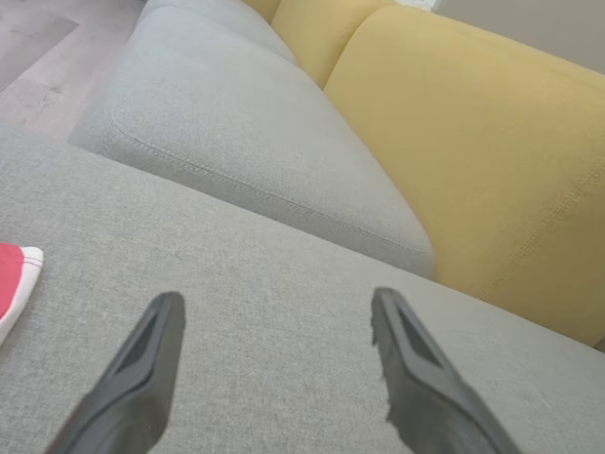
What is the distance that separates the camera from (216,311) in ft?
0.94

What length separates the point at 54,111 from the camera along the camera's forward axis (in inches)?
49.84

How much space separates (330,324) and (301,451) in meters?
0.12

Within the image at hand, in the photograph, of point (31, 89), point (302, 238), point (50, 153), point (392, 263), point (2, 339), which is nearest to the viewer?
point (2, 339)

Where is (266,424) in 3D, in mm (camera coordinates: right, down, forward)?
(-18, 99, 233)

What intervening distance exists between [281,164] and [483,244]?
343 millimetres

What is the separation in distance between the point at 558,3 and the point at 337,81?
2.023 ft

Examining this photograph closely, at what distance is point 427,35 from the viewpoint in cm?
116.4

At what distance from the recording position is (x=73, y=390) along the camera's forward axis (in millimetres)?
197

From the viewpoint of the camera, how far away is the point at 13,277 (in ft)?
0.71

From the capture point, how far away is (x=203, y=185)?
23.46 inches

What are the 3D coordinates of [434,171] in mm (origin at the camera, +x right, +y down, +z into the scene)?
(248, -104, 927)

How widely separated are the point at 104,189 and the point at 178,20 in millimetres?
988

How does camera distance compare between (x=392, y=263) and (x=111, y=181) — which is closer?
(x=111, y=181)

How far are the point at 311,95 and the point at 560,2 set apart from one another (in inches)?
26.84

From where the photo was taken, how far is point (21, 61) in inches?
57.20

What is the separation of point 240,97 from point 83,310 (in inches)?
25.00

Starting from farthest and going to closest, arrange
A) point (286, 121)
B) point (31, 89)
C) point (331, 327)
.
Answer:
point (31, 89) > point (286, 121) > point (331, 327)

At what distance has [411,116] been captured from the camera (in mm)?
1079

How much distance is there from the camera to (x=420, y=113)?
3.441 feet

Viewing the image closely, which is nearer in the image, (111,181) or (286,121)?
(111,181)

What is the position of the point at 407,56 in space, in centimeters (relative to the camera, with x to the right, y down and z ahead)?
(25.1, -41.0, 119.6)

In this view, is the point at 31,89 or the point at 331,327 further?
the point at 31,89
